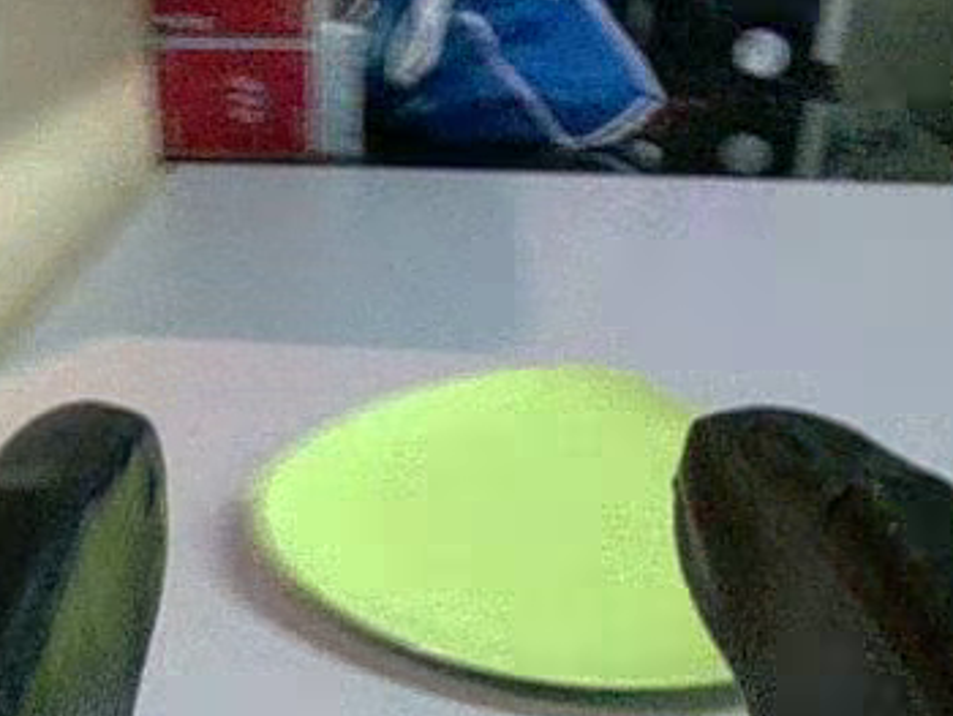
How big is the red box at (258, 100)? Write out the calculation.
True size ≈ 13.7 cm
Edge pixels: (162, 100), (311, 100)
Apparent size = 311 - 162 = 149 px
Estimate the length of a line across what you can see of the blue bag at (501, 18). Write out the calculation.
True size ≈ 22.7 cm
Edge pixels: (376, 13), (616, 23)
Apparent size = sqrt((616 - 376)^2 + (23 - 13)^2) = 240 px
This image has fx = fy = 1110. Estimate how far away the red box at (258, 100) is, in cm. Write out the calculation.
Distance = focal length * true size / apparent size = 1110 * 13.7 / 149 = 102.1 cm
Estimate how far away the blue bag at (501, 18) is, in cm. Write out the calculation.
Distance = focal length * true size / apparent size = 1110 * 22.7 / 240 = 105.0 cm
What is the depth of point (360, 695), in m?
0.36
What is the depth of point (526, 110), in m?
1.02
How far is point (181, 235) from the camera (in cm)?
82.6
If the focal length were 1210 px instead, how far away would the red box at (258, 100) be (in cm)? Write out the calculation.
Distance = focal length * true size / apparent size = 1210 * 13.7 / 149 = 111.3 cm
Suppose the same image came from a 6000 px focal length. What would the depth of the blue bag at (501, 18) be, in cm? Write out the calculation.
Distance = focal length * true size / apparent size = 6000 * 22.7 / 240 = 567.5 cm
